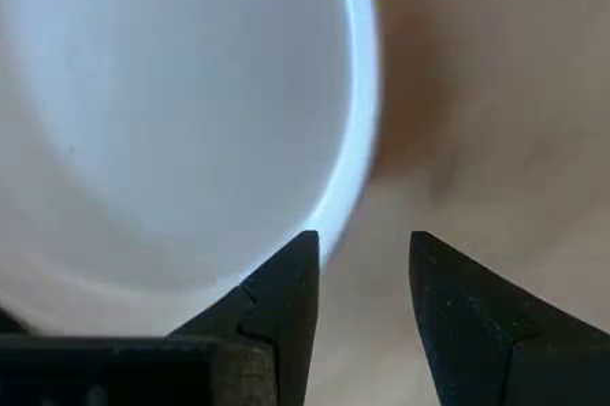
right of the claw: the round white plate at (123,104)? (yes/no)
no
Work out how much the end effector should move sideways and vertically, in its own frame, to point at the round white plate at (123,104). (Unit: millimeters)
75 mm left and 29 mm up.
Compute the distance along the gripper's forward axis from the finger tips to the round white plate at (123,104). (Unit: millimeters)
41 mm forward.
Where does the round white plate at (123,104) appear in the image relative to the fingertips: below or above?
Above.
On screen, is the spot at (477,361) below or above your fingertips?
Below.
